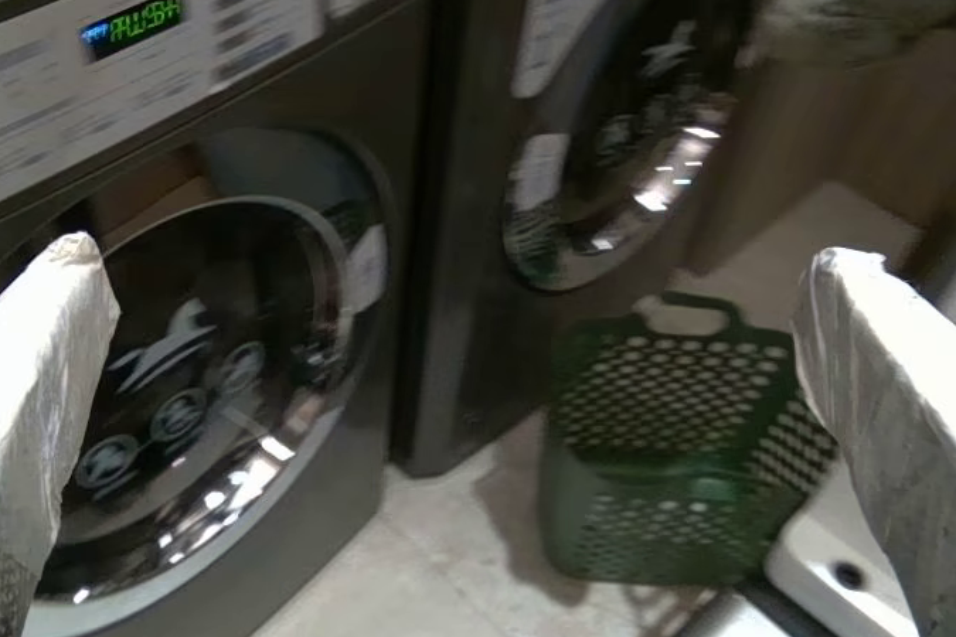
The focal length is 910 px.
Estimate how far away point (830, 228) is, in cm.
183.9
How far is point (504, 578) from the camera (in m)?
1.373
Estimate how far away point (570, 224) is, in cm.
118.3
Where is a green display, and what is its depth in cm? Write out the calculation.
Location: (139, 21)
Edges: (85, 45), (181, 6)
Span in pixels = sqrt((181 - 85)**2 + (45 - 6)**2) = 104 px
True span ~ 6.5 cm
Distance from the camera = focal length * true span / span in pixels = 910 * 6.5 / 104 = 56.9 cm
